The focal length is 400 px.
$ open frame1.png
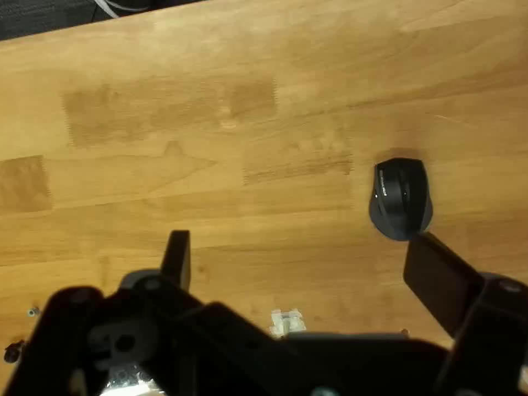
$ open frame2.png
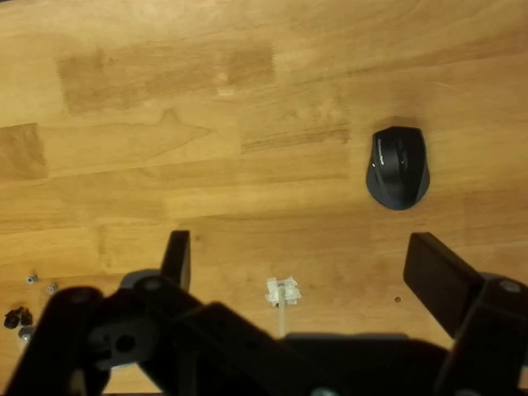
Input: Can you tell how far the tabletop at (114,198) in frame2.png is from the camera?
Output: About 56.6 centimeters from the camera.
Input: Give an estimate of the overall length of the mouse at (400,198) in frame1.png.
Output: It comes to about 10.0 centimeters.
